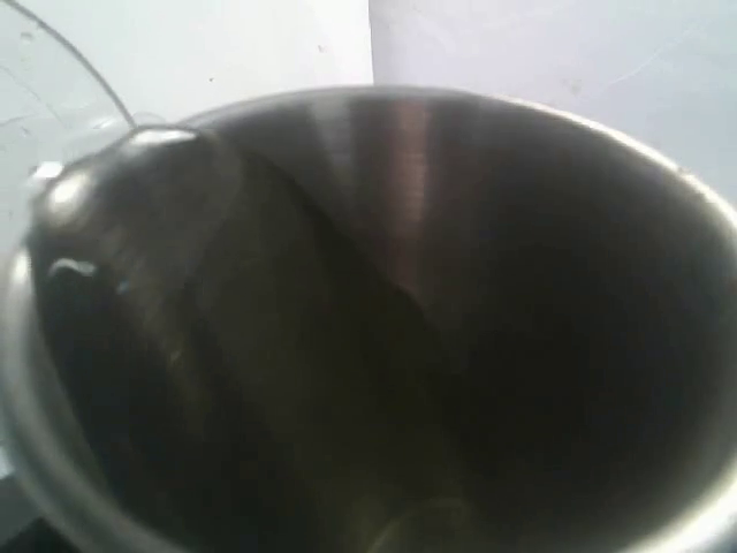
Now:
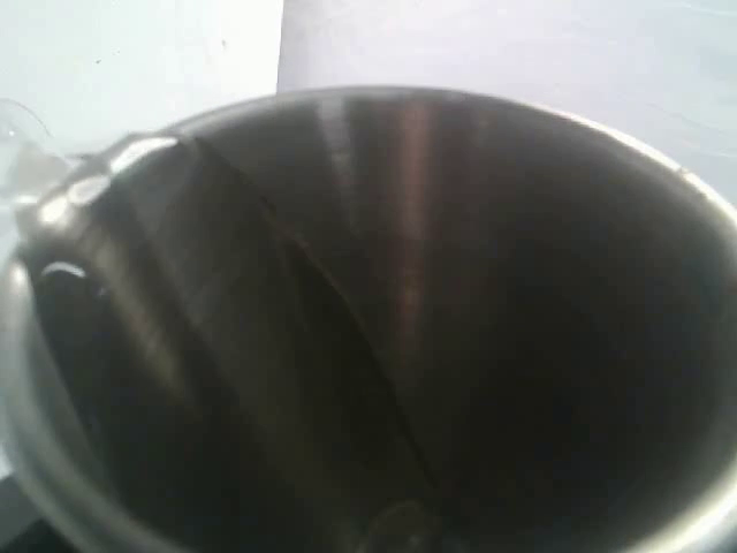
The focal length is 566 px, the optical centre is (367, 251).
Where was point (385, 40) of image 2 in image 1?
[471, 18]
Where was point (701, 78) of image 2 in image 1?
out of view
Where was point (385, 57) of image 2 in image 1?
[474, 34]
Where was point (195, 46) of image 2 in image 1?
[287, 56]
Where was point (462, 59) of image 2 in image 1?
[561, 18]
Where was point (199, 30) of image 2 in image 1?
[289, 40]
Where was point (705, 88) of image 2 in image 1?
out of view
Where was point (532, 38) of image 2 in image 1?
out of view
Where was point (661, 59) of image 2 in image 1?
out of view
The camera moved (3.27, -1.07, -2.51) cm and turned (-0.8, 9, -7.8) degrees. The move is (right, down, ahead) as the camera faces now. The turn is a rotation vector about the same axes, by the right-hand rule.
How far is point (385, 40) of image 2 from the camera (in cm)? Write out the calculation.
Match in image 1: (471, 18)
Lens distortion: small
Corrected for the turn = (471, 18) rotated by (0.8, -9, 7.8) degrees = (412, 24)
Parallax in x = 412 − 385 = 27 px
Pixels from centre = 412 − 367 = 45 px
Depth = (focal length × move right − pixels from centre × move ahead) ÷ parallax = (566 × 3.27 − 45 × (-2.51)) ÷ 27 = (1850.82 − (-112.95)) ÷ 27 = 1963.77 ÷ 27 = 72.7 cm
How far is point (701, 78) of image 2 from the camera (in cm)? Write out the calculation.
Match in image 1: out of view, so can't triangulate
Estimated depth ≈ 52.8 cm
